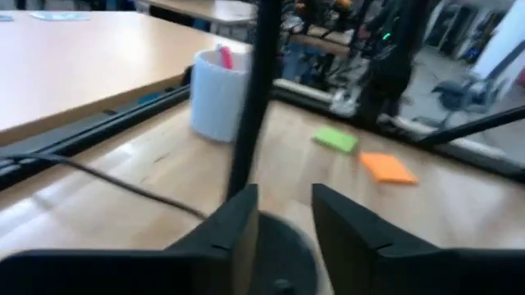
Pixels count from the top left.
How far from the tips of my gripper is the green note at (329, 136)? Round it. Say it as you would aloud. -> forty-three centimetres
